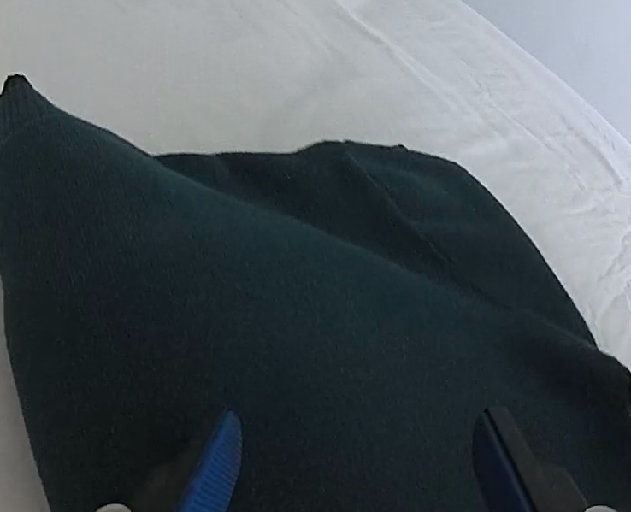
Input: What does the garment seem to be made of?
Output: It seems to be made of a soft knitted fabric.
Input: For my depth test, please say which of the dark green garment seen at 285,371 and the spot at pixel 608,161 is the farther object.
Output: The spot at pixel 608,161
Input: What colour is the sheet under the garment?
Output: White or off-white
Input: Distance of the dark green garment seen at 285,371 relative to the spot at pixel 563,156?
Output: 15.2 inches
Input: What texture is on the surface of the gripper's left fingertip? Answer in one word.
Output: Ridged
